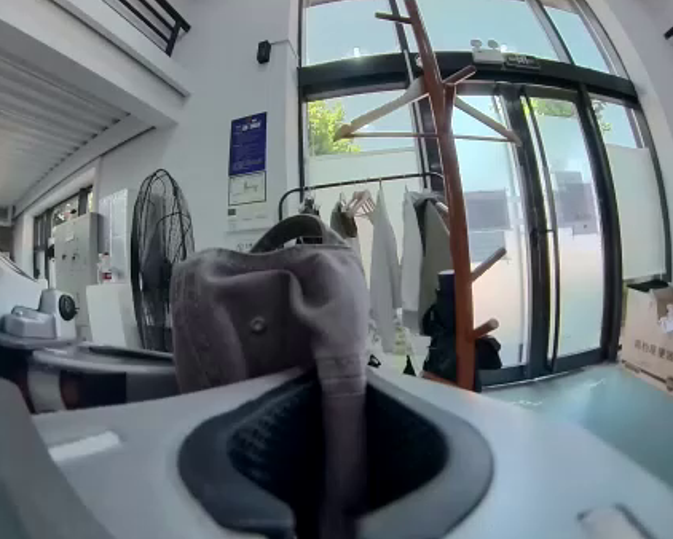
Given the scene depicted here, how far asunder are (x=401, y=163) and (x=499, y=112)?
0.915m

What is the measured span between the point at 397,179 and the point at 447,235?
0.475 metres

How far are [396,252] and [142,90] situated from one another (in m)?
2.068

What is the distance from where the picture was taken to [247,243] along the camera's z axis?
4.849 ft

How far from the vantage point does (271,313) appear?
0.354 ft

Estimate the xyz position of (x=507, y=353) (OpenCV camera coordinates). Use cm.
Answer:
(126.0, 64.1, 152.1)

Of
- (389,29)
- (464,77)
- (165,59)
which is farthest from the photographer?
(389,29)

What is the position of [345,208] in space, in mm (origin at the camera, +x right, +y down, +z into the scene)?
(42, -298, 1144)

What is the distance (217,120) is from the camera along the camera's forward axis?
4.933 ft

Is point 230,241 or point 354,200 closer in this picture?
point 354,200

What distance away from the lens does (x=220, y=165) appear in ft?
4.918

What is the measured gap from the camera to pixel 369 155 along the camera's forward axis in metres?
1.635

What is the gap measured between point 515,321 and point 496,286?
0.317m

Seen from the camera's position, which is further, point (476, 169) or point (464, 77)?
point (476, 169)

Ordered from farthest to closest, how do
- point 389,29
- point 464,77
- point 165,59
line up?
1. point 389,29
2. point 165,59
3. point 464,77

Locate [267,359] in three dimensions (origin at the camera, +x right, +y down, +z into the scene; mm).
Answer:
(-32, 42, 109)

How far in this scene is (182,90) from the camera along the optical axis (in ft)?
4.918

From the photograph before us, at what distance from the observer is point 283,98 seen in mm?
1398

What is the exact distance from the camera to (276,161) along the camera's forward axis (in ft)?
4.652

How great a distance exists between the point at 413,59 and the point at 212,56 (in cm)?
168.6

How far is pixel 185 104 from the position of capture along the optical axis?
1.573 metres

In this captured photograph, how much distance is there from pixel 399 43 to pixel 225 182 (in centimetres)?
177.1
